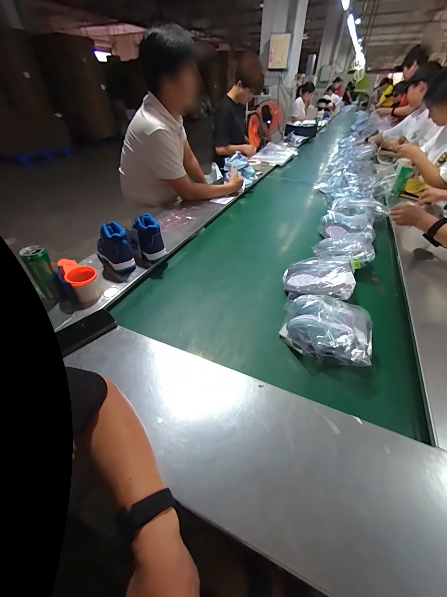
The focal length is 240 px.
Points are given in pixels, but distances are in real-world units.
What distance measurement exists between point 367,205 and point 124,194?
4.142 feet

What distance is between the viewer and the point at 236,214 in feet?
4.352

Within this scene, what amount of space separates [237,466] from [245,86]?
2330 millimetres

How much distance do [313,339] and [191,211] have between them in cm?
90.2

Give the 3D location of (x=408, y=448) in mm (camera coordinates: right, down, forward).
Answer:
(316, 257, 413)

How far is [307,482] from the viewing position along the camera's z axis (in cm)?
37.8

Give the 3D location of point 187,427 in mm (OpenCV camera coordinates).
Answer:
(-66, 235, 441)

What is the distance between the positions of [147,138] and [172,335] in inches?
38.15

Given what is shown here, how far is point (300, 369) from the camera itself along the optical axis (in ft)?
1.846

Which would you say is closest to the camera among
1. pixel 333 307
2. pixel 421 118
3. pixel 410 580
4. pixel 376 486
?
pixel 410 580

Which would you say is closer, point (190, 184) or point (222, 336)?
point (222, 336)

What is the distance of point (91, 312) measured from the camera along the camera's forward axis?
660 millimetres

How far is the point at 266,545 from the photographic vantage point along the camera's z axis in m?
0.322

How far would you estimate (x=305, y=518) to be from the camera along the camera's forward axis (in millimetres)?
344

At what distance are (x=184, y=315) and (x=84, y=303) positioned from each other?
0.282 meters

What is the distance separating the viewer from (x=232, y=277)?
843 mm

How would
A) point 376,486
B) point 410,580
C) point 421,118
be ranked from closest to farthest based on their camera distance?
point 410,580 < point 376,486 < point 421,118

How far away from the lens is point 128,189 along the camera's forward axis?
1338mm

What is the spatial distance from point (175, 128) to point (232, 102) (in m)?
1.163

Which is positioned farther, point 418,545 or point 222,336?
point 222,336

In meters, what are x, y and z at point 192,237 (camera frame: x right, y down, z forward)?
(-0.133, -0.261, 1.038)

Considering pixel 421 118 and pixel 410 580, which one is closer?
pixel 410 580

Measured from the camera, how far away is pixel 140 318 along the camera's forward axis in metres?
0.679
